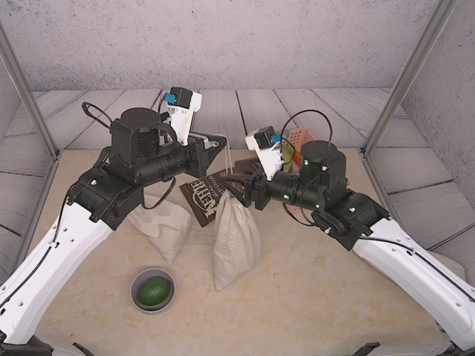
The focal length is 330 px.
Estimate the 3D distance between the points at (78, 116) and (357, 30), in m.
0.910
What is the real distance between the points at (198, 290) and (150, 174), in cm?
50.2
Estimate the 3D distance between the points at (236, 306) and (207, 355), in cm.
13.8
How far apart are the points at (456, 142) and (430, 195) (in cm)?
16.5
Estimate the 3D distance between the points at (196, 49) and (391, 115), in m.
0.692
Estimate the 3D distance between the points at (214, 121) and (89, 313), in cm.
71.7
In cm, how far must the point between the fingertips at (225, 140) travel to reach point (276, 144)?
9.2
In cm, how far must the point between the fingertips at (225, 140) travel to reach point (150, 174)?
17.7
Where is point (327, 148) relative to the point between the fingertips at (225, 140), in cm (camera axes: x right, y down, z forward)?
15.5, 2.2, -8.7
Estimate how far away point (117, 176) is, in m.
0.500
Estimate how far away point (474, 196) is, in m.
0.811
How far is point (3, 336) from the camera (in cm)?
38.7
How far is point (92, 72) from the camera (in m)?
1.036
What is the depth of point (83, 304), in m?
0.877
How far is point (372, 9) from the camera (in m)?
0.895
